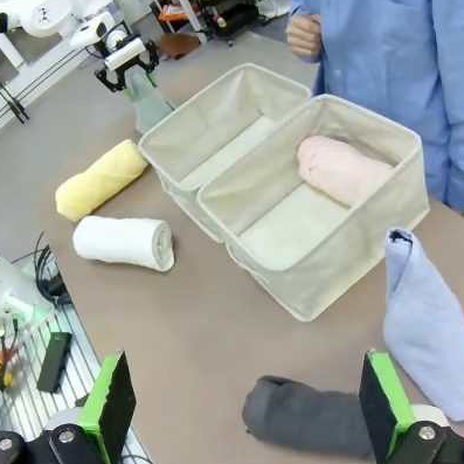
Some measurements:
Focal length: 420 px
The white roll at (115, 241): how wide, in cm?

approx. 8 cm

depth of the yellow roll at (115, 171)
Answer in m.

approx. 0.89 m

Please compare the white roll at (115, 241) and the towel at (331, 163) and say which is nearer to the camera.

the towel

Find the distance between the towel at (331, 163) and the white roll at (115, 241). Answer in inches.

approx. 16 in

